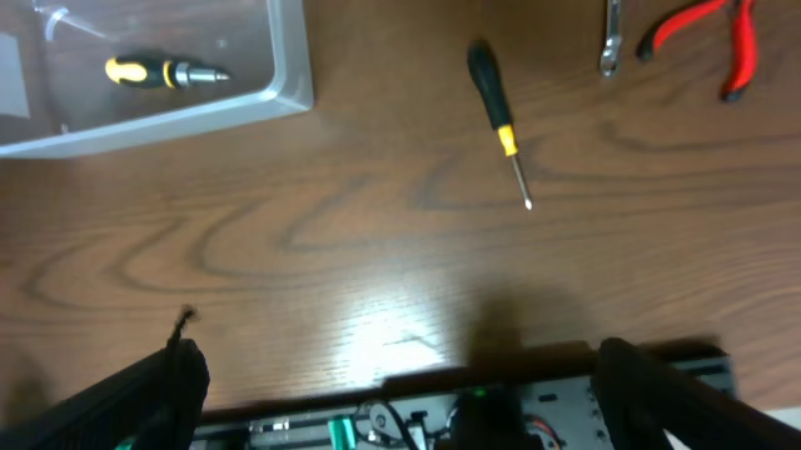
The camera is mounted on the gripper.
[request] 7 cm: is the yellow-and-black screwdriver handle at (145, 73) wider than that? Return a boolean.
[reply] false
